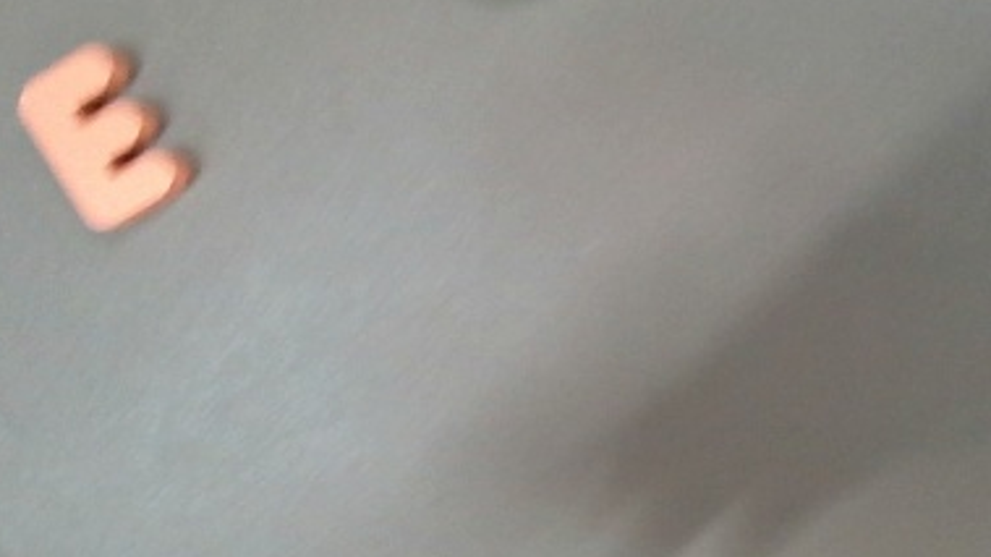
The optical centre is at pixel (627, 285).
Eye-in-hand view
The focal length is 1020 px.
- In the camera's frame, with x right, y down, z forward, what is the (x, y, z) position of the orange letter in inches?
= -4.1, -1.1, 7.7
